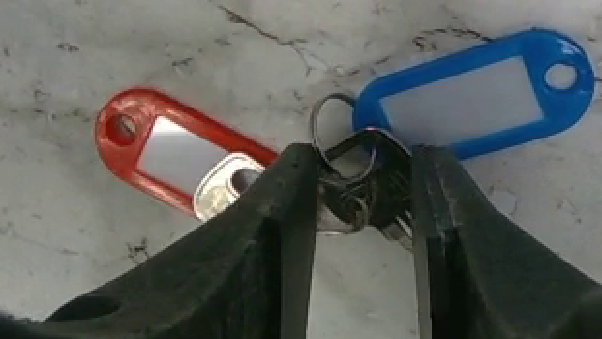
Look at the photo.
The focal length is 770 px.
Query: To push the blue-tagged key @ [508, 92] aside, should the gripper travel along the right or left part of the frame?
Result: right
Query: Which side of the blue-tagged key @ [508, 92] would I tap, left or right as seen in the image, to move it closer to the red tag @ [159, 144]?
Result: right
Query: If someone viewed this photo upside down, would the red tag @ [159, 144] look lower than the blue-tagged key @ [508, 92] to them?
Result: no
